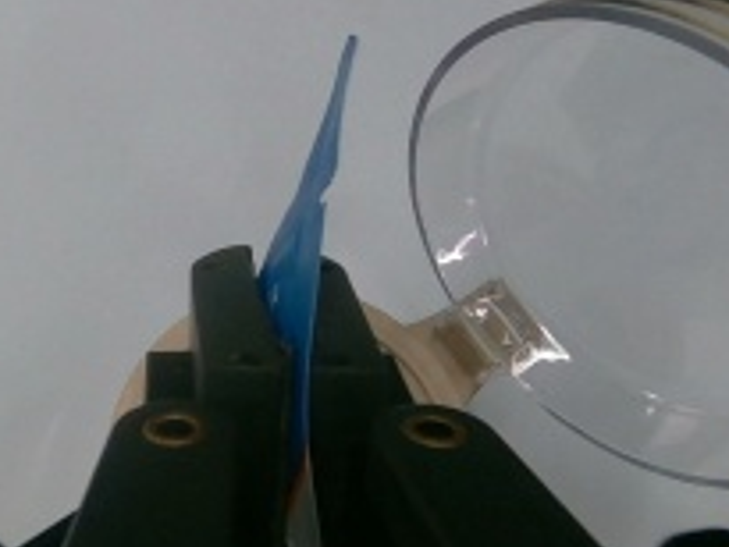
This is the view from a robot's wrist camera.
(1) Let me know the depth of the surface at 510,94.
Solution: 13.6 cm
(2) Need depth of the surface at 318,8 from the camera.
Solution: 30.0 cm
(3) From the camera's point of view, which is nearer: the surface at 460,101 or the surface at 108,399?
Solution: the surface at 460,101
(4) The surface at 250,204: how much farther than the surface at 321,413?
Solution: 18.7 cm
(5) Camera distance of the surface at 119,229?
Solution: 26.5 cm
